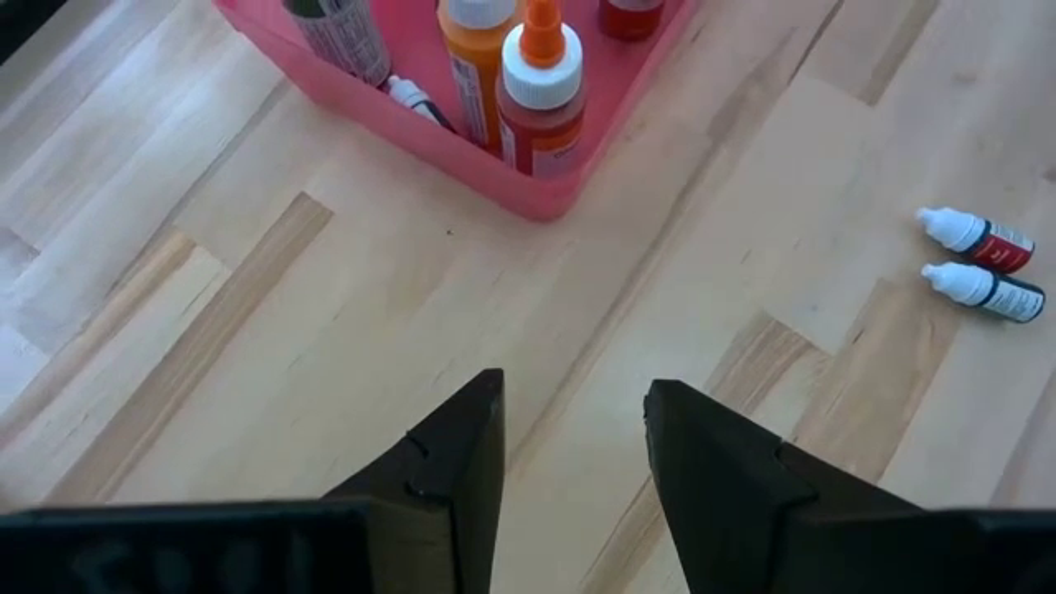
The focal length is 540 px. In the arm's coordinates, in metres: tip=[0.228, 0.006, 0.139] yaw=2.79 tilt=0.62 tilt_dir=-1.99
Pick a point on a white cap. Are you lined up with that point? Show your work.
White cap: pixel (540, 88)
Spot straight below the gripper: (540, 426)
Gap right in the picture: about -0.006 m
Gap up in the picture: about 0.104 m
Picture right, in the arm's axes = (cos(yaw), sin(yaw)) = (cos(2.79), sin(2.79)) = (-0.939, 0.344)
Picture up, in the arm's axes = (-sin(yaw), cos(yaw)) = (-0.344, -0.939)
Move = gap right * picture right + gap up * picture up = -0.006 * (-0.939, 0.344) + 0.104 * (-0.344, -0.939) = (-0.030, -0.100) m
New position = tip + move = (0.228, 0.006) + (-0.030, -0.100) = (0.198, -0.094) m
Distance to move = sqrt((-0.030)^2 + (-0.100)^2) = 0.104 m
Lined up (within 0.02 m)? 0.104 >= 0.02, so no
